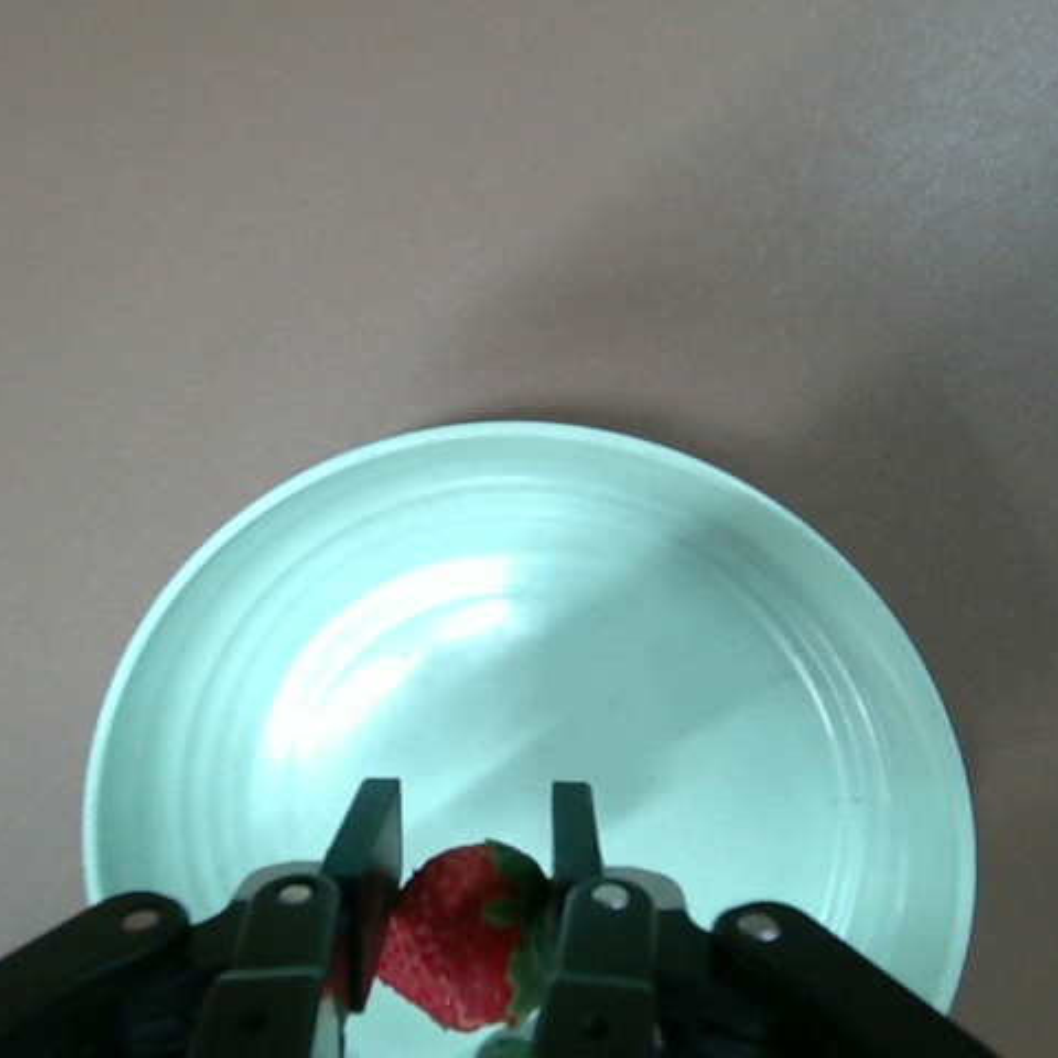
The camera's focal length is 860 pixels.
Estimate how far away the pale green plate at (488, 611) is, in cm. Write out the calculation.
True size ≈ 18.0 cm
Edges: (133, 641), (956, 741)
Apparent size = √((956 − 133)² + (741 − 641)²) = 829 px
Depth = focal length × true size ÷ apparent size = 860 × 18.0 ÷ 829 = 18.7 cm
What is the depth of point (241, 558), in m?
0.193
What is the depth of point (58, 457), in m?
0.215
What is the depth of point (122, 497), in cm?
21.4
